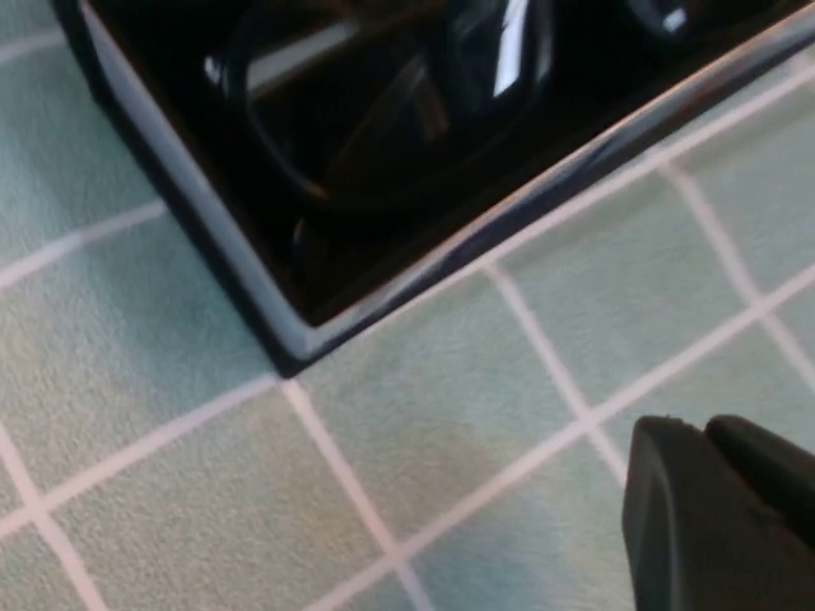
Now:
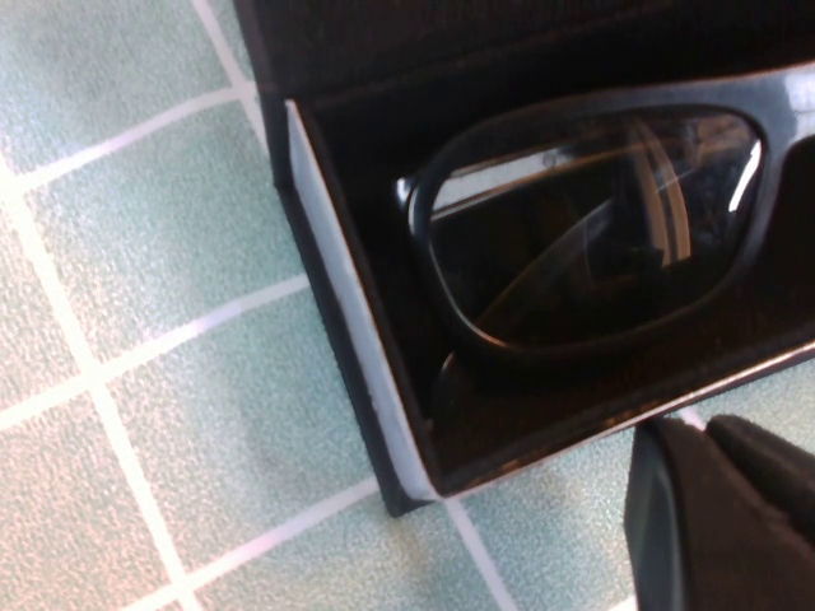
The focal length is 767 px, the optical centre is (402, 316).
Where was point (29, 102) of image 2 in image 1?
out of view
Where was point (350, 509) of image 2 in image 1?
[200, 425]
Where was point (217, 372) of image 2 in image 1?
[61, 303]
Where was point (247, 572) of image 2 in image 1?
[100, 489]
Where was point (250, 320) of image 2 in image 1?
[92, 251]
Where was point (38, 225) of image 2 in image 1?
out of view
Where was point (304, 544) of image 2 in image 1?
[156, 459]
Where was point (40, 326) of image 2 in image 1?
out of view
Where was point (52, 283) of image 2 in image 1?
out of view
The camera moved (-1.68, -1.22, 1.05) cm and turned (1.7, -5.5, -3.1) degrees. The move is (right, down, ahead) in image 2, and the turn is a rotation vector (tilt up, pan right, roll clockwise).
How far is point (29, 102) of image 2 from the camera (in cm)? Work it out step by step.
In image 1: out of view, so can't triangulate
Depth by eye ≈ 16.1 cm
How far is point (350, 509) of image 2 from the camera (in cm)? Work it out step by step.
In image 1: (200, 425)
Lens distortion: small
Without the rotation = (200, 425) rotated by (-1.7, 5.5, 3.1) degrees = (270, 437)
Parallax in x = 270 - 350 = -80 px
Pixels from centre = 270 - 402 = -132 px
Depth = (focal length × move right - pixels from centre × move ahead) / parallax = (767 × (-1.68) - (-132) × 1.05) / (-80) = (-1288.56 - (-138.6)) / (-80) = -1149.96 / (-80) = 14.4 cm
